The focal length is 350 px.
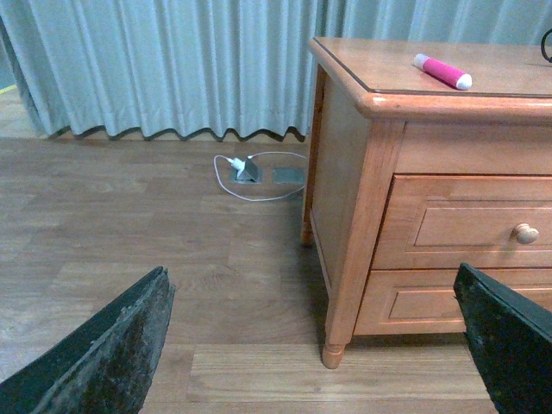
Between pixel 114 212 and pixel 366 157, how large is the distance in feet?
2.974

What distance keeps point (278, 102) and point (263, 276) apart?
892mm

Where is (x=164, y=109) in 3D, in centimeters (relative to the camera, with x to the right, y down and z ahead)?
(-48.1, -44.1, 148.5)

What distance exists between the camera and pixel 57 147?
4.723 ft

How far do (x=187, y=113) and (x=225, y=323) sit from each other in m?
1.048

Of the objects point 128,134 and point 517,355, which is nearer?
point 517,355

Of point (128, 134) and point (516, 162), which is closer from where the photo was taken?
point (516, 162)

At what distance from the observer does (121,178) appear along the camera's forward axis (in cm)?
123.6

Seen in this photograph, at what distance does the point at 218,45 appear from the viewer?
1.343m

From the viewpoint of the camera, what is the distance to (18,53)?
126.9 cm

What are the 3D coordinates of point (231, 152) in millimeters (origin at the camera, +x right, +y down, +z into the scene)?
(-188, -255, 1474)

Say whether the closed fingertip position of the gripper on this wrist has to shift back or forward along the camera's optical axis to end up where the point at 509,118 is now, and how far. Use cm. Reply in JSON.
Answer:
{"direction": "forward", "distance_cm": 24.9}

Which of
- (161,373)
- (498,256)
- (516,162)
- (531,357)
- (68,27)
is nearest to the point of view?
(531,357)

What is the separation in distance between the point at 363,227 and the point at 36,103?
1.524 m

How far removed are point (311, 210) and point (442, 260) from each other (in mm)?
405

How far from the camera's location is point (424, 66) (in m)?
0.422

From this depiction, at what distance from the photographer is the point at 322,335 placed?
27.97 inches

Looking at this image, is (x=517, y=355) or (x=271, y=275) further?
(x=271, y=275)

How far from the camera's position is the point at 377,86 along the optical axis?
348 millimetres

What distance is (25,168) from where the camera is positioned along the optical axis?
1272 millimetres

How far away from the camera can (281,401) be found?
0.594 metres

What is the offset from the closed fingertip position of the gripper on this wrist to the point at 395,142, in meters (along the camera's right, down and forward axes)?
(0.119, -0.093, 0.270)

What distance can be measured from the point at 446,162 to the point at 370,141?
9.7 centimetres

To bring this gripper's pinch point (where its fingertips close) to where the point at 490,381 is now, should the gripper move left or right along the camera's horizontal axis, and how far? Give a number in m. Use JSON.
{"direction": "right", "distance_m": 0.043}

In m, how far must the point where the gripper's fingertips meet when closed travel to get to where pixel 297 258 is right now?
0.823

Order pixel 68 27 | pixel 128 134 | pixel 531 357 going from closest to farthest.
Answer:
1. pixel 531 357
2. pixel 68 27
3. pixel 128 134

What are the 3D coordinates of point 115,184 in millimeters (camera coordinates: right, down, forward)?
(-561, -97, 1199)
